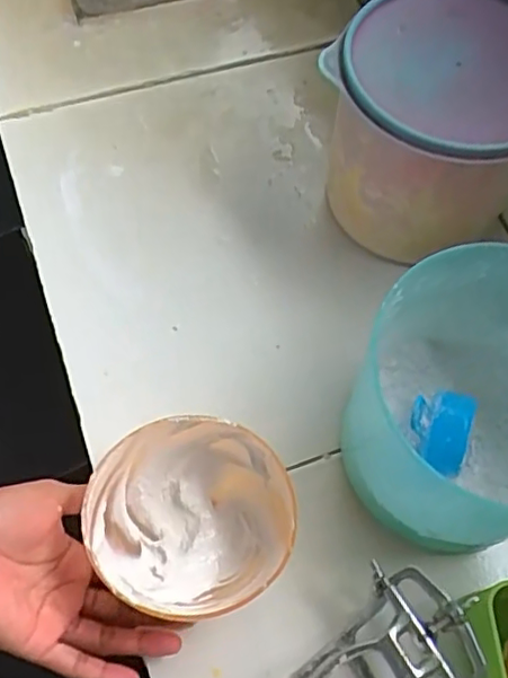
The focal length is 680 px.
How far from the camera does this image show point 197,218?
59.3cm

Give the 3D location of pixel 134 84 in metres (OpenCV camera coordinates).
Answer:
(-0.116, -0.247, 0.658)

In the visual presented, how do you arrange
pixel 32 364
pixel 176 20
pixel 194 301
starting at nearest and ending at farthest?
pixel 194 301 → pixel 176 20 → pixel 32 364

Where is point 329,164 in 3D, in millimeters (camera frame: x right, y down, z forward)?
(67, -156, 603)

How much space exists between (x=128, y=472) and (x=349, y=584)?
17.0 cm

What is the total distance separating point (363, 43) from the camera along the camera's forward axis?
0.483m

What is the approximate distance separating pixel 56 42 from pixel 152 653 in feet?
1.923

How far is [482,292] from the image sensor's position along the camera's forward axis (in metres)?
0.453

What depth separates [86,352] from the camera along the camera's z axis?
0.527 meters

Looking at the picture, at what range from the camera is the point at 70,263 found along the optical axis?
1.851ft

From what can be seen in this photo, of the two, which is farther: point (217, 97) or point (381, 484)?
point (217, 97)

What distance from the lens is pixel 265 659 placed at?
1.438ft

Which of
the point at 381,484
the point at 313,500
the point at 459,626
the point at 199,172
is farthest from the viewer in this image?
the point at 199,172

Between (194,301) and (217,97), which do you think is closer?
(194,301)

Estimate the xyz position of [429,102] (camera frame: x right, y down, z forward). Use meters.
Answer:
(0.125, -0.168, 0.478)

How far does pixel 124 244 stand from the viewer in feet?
1.880

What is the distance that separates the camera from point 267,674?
0.435 m

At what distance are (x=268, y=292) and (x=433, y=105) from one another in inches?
7.64

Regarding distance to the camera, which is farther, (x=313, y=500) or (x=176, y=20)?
(x=176, y=20)

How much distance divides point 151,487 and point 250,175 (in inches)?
11.82

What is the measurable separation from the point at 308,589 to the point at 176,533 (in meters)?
0.098

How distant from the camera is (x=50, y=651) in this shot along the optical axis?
395mm

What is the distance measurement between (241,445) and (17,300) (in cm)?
113.2
